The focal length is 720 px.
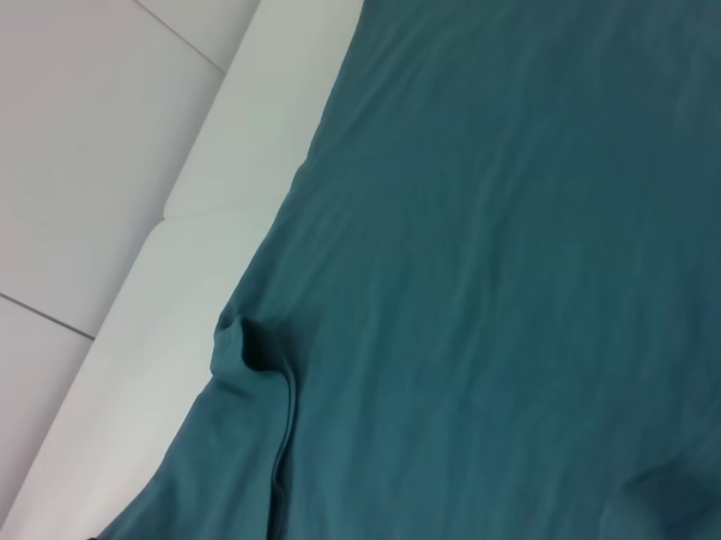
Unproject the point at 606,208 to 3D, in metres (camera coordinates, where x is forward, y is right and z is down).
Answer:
(0.396, 0.134, -0.033)

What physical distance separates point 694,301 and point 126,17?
2.556 ft

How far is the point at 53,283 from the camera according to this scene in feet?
2.707

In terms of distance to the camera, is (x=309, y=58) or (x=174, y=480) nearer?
(x=174, y=480)

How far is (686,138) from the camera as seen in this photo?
0.383 meters

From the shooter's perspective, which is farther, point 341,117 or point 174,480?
point 341,117

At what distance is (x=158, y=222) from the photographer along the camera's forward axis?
2.953 feet

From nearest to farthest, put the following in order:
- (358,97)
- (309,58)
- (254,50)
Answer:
(358,97)
(309,58)
(254,50)

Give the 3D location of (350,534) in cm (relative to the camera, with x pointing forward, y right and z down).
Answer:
(41.2, -0.6, 15.1)

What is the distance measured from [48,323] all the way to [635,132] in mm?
664

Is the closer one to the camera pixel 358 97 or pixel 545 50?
pixel 545 50

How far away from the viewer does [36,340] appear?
81.0 cm

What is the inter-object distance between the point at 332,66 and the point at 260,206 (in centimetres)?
16.6

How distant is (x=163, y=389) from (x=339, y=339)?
9.11 inches

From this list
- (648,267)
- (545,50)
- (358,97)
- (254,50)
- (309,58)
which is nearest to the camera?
(648,267)

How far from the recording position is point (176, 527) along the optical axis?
507 mm

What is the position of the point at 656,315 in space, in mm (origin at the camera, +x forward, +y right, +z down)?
(344, 140, 22)

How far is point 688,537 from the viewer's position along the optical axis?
0.285 metres

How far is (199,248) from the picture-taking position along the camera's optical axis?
0.758 metres

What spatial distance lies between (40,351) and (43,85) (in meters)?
0.299

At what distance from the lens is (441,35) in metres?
0.612

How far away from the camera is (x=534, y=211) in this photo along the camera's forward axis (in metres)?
0.434

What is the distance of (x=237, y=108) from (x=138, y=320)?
282mm
